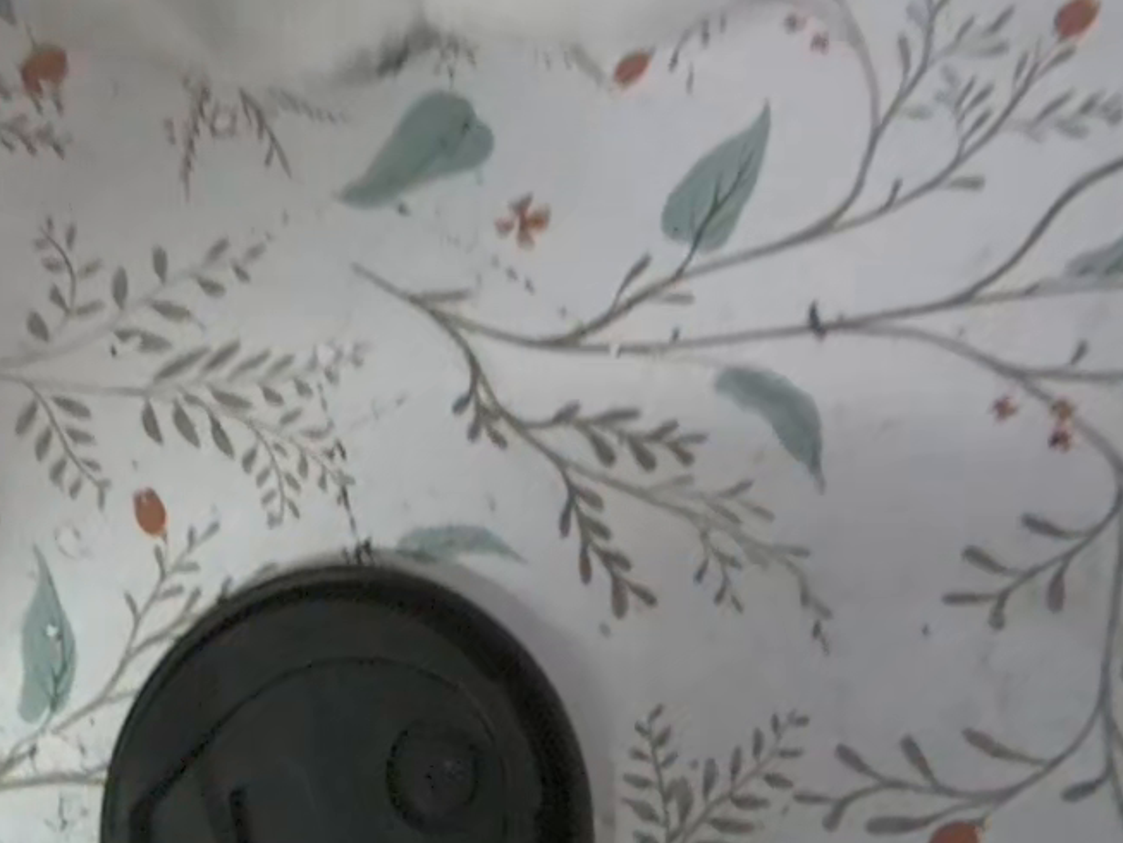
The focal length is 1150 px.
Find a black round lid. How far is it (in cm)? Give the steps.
Location: (351, 840)
Edges: (102, 837), (592, 837)
Size in the image = 592 - 102 = 490 px
True size ≈ 8.5 cm
Depth = focal length · true size / size in the image = 1150 · 8.5 / 490 = 19.9 cm
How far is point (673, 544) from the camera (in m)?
0.216
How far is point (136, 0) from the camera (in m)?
0.223
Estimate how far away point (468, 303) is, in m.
0.234
